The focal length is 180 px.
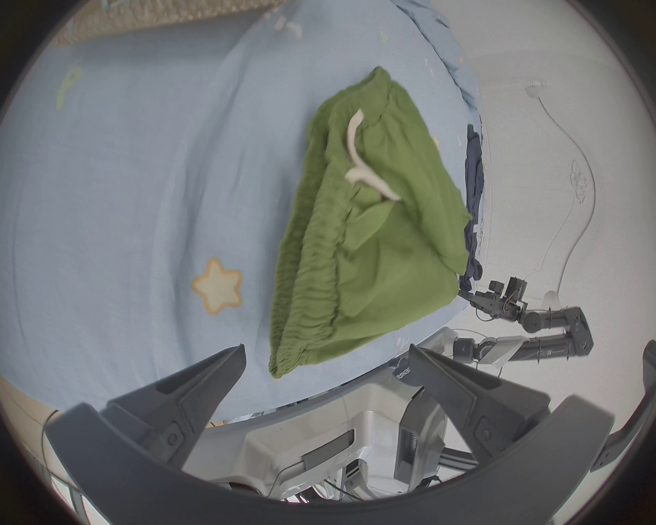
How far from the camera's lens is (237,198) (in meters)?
0.107

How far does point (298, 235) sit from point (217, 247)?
55mm

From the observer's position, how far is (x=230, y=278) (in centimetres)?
11.3

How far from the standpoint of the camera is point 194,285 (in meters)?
0.098

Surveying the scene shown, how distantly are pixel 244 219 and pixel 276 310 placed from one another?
0.065m

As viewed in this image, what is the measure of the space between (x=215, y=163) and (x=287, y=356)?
0.443 feet

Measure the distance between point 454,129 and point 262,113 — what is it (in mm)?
549

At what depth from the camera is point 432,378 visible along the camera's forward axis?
65 mm

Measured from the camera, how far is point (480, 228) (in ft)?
2.299

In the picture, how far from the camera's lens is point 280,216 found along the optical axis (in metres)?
0.128

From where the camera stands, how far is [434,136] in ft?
0.897

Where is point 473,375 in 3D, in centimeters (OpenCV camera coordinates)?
(5.7, 4.4, 5.0)

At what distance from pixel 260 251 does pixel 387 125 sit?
0.153 meters

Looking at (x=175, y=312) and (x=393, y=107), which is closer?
(x=175, y=312)

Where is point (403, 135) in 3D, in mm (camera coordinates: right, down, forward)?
(72, -122, 139)

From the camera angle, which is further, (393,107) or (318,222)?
(393,107)

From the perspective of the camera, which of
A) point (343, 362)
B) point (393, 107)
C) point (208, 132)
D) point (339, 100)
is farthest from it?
point (343, 362)

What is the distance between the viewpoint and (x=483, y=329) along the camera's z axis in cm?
65.9

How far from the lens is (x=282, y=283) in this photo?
0.367ft

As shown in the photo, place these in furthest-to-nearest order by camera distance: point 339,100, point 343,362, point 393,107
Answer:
point 343,362 → point 393,107 → point 339,100

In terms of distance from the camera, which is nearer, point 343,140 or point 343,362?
point 343,140

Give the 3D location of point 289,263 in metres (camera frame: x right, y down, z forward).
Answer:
(-0.024, 0.001, 0.112)
